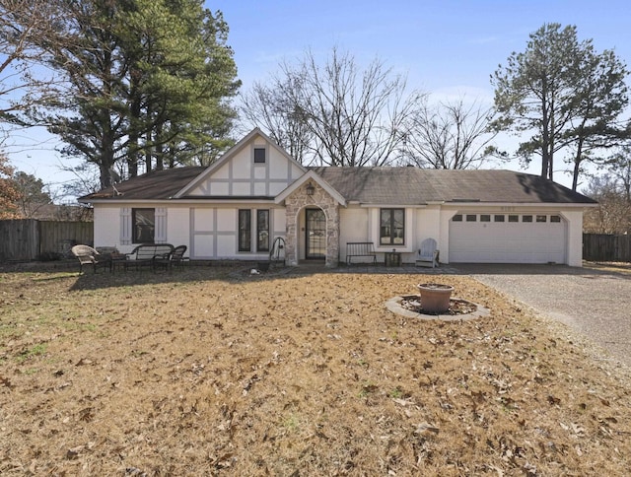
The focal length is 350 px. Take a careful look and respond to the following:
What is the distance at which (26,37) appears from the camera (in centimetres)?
822

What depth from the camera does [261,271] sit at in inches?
515

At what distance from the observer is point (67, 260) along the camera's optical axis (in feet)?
54.2

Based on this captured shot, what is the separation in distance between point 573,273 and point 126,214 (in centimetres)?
1815

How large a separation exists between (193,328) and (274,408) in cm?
305

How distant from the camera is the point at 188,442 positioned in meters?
2.98

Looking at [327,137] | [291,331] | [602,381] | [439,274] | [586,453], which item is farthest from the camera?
[327,137]

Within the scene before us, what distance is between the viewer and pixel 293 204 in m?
13.8

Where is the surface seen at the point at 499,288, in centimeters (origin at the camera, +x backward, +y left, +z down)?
(-989, -519, 141)

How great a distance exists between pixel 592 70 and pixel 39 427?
27938 mm

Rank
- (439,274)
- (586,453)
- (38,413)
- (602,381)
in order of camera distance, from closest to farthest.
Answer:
(586,453), (38,413), (602,381), (439,274)

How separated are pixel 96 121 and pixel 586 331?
22.8 m

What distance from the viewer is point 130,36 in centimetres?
1736

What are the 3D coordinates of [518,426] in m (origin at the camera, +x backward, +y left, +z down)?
(-3.19, -1.84, 1.71)

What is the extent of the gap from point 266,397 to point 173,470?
1.19 meters

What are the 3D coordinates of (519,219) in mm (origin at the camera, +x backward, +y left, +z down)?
(-15766, -9166, -866)

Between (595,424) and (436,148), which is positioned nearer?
(595,424)

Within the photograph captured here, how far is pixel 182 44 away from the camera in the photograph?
60.7 ft

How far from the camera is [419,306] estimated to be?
24.2 feet

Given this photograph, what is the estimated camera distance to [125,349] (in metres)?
5.05

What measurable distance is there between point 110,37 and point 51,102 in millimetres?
11966

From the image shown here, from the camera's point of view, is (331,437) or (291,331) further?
(291,331)
